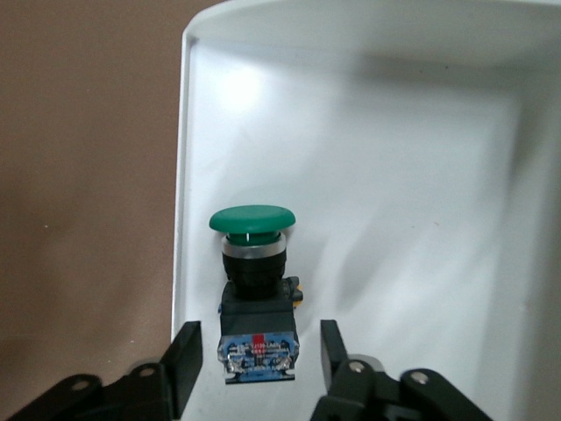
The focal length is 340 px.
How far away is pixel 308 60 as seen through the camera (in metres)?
0.206

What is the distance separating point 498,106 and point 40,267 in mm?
333

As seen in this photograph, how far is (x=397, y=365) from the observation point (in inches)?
9.02

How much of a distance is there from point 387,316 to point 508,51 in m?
0.170

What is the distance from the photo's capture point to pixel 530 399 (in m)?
0.206

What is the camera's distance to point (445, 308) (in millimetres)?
224

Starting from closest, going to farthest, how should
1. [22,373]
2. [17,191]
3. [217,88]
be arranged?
[217,88], [17,191], [22,373]

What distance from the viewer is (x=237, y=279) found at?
0.535ft

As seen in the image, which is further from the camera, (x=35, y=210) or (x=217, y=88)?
(x=35, y=210)

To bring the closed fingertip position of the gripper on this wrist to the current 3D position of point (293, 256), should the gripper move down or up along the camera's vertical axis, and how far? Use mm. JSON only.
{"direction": "up", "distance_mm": 31}

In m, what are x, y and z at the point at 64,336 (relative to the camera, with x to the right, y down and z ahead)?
(-0.167, 0.095, 0.257)

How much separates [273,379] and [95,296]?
165 millimetres

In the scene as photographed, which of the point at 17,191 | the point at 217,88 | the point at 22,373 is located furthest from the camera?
the point at 22,373

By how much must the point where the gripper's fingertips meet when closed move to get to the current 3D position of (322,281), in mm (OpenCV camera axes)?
(36, -15, 56)

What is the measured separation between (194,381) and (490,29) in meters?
0.217

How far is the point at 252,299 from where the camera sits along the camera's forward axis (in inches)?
6.35

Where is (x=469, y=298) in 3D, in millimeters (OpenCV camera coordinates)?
(124, 58, 224)

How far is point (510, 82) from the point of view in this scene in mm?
205

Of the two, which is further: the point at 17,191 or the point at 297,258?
the point at 17,191

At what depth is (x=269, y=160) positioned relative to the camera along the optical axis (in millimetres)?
211

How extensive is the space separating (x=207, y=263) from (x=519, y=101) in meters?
0.218

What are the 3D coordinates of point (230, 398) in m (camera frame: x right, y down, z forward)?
(-0.035, 0.127, 0.230)

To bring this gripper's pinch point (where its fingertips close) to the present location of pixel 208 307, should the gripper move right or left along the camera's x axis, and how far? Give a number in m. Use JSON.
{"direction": "left", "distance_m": 0.037}

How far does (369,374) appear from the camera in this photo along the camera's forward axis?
110 mm

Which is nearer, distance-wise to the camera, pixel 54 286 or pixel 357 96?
pixel 357 96

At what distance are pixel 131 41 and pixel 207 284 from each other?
175 millimetres

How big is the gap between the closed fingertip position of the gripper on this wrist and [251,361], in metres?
0.012
